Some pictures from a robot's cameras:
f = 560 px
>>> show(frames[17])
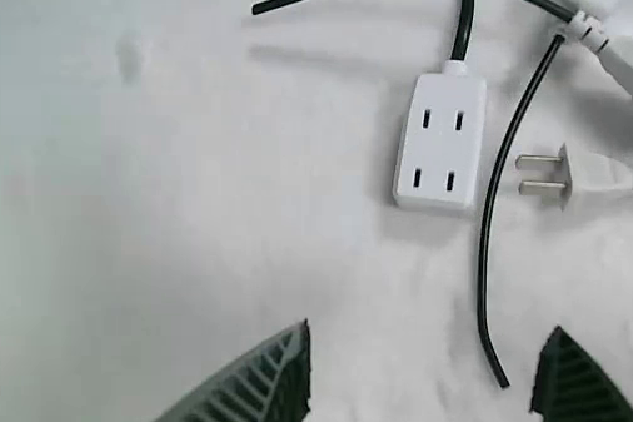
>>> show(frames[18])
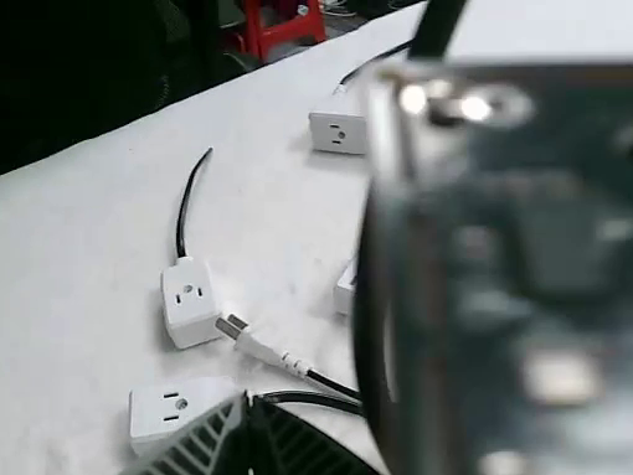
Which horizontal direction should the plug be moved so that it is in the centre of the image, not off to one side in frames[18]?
Right.

